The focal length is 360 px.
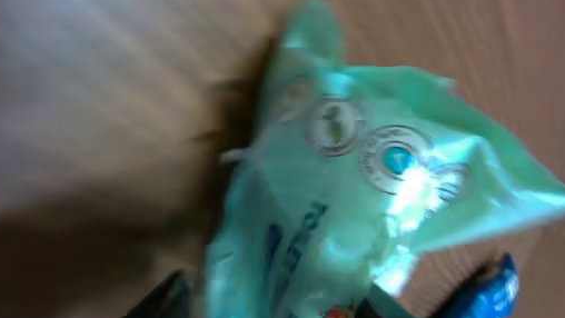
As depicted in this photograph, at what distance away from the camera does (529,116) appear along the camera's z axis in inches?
14.56

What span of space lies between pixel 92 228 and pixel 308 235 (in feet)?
0.174

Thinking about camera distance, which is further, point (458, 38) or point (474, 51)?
point (474, 51)

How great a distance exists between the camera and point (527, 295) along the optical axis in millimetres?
648

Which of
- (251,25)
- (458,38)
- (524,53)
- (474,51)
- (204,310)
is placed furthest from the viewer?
(524,53)

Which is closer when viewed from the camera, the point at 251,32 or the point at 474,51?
the point at 251,32

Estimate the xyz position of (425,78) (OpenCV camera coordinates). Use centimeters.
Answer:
(3.6, -2.0, 9.2)

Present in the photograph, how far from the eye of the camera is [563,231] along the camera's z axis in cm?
67.6

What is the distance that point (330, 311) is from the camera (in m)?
0.081

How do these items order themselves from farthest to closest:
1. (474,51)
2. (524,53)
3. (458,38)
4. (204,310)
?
(524,53), (474,51), (458,38), (204,310)

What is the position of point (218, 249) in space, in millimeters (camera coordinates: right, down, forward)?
(-20, 28, 111)

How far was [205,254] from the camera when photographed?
0.381 ft

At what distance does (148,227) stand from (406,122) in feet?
0.236

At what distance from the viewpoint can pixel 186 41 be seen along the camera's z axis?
3.52 inches

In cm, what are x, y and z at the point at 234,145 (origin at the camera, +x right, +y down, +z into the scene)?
(-1.5, -0.4, 11.1)

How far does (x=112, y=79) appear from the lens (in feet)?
0.261

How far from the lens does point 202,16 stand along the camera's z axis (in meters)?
0.090

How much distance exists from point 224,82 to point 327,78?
2.9cm

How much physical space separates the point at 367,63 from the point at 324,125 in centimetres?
7.1

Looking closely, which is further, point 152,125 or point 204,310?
point 204,310

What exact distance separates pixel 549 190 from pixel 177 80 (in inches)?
3.58

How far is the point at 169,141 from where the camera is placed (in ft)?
0.310

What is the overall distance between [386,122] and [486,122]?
24 millimetres
